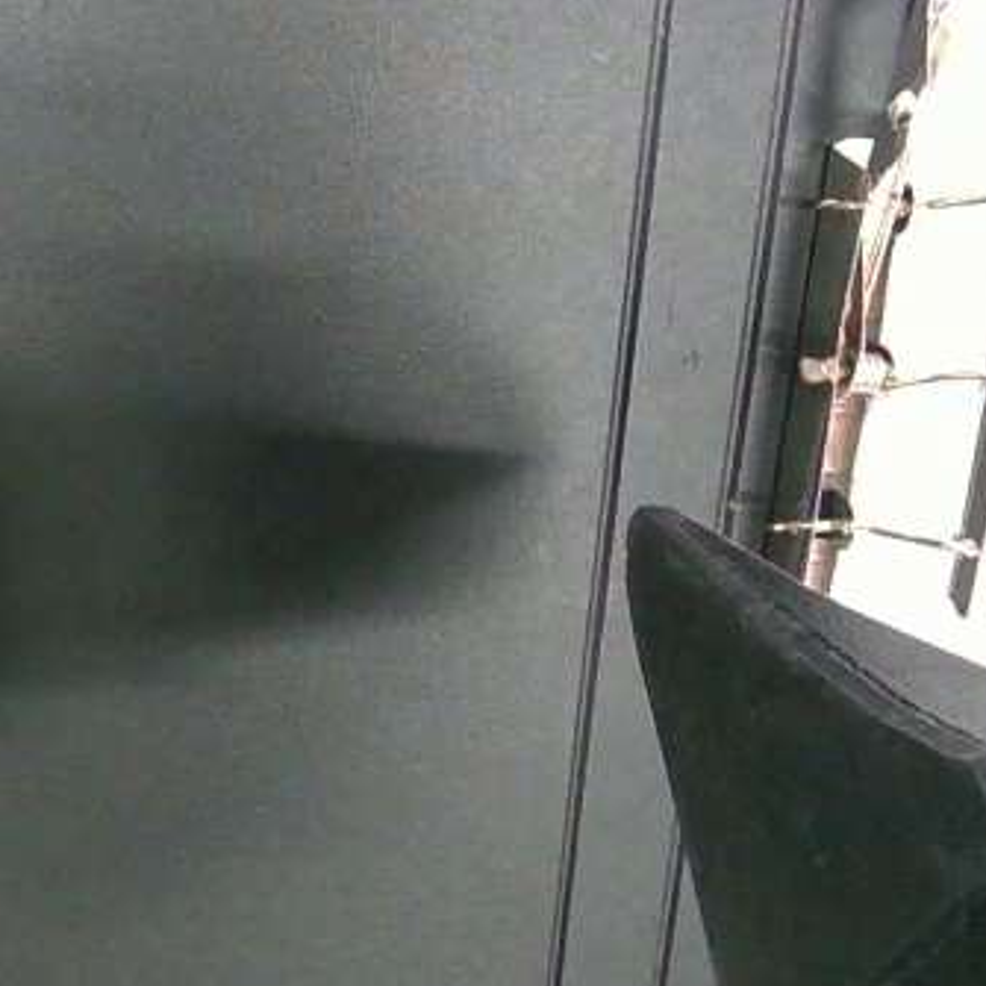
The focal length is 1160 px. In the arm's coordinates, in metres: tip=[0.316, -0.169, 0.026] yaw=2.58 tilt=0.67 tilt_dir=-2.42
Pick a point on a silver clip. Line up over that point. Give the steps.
Silver clip: at (916, 378)
Going straight down, the gripper lands at: (270, 507)
Error right in the picture ~ 0.091 m
Error up in the picture ~ 0.016 m
Picture right, in the arm's axes = (cos(yaw), sin(yaw)) = (cos(2.58), sin(2.58)) = (-0.846, 0.533)
Picture up, in the arm's axes = (-sin(yaw), cos(yaw)) = (-0.533, -0.846)
Move = error right * picture right + error up * picture up = 0.091 * (-0.846, 0.533) + 0.016 * (-0.533, -0.846) = (-0.086, 0.035) m
Target = tip + move = (0.316, -0.169) + (-0.086, 0.035) = (0.230, -0.134) m
Length of the move = sqrt((-0.086)**2 + 0.035**2) = 0.093 m
Lined up before the move (within 0.02 m)? 0.093 >= 0.02, so no
